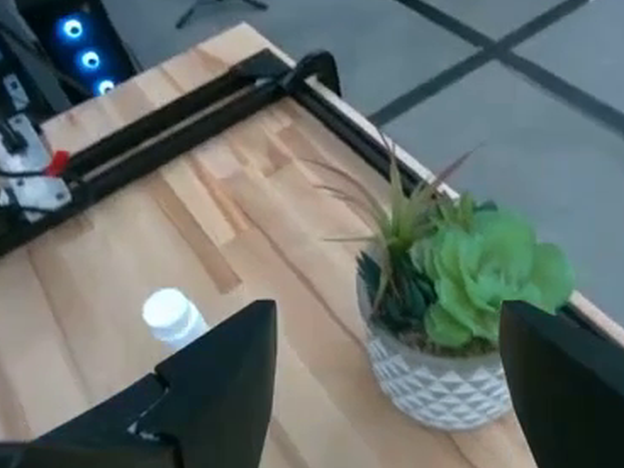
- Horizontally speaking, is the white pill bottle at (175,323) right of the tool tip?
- No
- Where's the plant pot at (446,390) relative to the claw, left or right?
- Right
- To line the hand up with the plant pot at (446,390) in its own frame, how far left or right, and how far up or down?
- 5.3 centimeters right / 16.3 centimeters down
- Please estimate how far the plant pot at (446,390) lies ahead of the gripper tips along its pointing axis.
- Approx. 20.5 centimeters
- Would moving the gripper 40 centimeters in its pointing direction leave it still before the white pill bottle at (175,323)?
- No
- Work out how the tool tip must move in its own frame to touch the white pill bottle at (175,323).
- 14.9 centimeters left / 16.5 centimeters down / 29.5 centimeters forward
